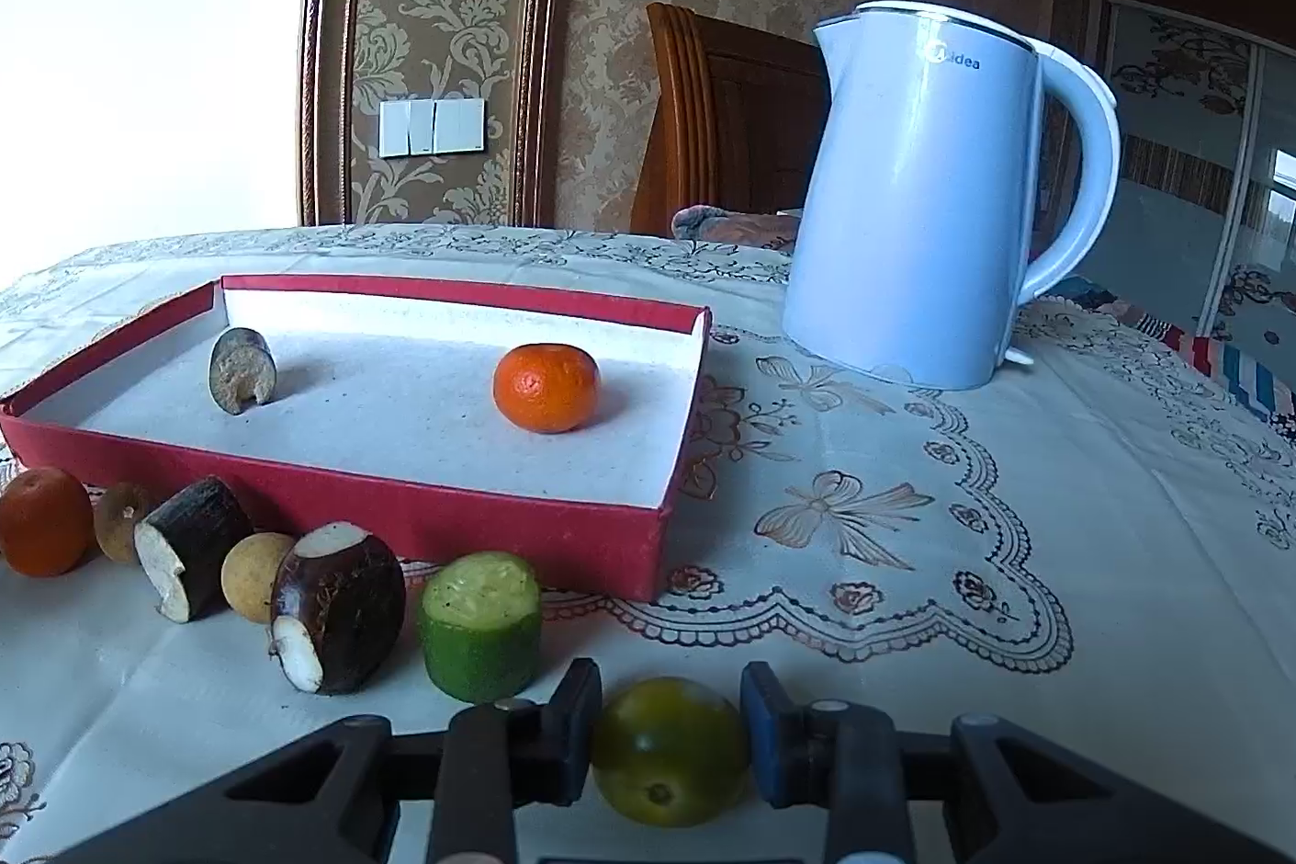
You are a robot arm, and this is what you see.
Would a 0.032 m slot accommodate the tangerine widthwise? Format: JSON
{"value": false}
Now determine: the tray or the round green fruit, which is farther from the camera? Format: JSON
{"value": "tray"}
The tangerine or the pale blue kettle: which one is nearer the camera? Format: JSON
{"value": "tangerine"}
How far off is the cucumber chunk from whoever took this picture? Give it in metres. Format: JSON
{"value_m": 0.151}
